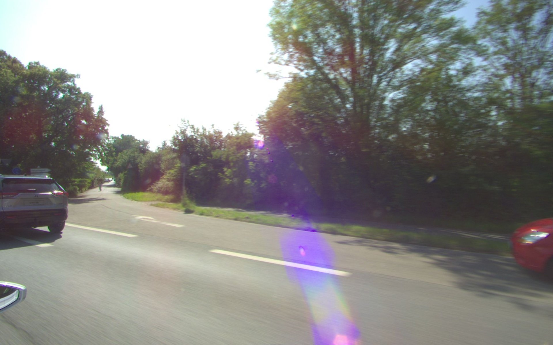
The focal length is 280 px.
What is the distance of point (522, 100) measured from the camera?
41.4 ft

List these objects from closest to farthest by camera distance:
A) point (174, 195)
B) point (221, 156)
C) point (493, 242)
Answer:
point (493, 242)
point (221, 156)
point (174, 195)

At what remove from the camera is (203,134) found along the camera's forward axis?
23797 mm

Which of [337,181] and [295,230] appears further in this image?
[337,181]

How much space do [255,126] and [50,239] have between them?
1121cm

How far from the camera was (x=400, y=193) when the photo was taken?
12.3m

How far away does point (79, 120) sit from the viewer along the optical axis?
2826cm

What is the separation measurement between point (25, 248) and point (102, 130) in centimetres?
2622

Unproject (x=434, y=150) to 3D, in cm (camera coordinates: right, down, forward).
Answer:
(727, -121, 1301)

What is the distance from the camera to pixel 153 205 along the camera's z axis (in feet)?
59.8

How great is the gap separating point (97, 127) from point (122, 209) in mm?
17319

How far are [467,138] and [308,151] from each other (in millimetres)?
7636

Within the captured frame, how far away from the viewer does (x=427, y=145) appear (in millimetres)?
14740

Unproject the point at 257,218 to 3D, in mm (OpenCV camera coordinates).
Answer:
(-803, 1592, 11626)

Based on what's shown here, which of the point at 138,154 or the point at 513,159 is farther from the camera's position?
the point at 138,154

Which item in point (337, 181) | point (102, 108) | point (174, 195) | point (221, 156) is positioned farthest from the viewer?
point (102, 108)

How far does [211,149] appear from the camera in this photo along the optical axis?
2337 centimetres

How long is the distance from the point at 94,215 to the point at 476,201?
52.7 feet

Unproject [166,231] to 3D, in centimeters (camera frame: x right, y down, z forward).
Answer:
(-345, 162, 885)

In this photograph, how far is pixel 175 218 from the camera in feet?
39.8

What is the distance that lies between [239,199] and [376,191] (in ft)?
29.5

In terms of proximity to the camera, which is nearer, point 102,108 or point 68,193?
point 68,193

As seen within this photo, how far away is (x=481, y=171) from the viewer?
11.3 m
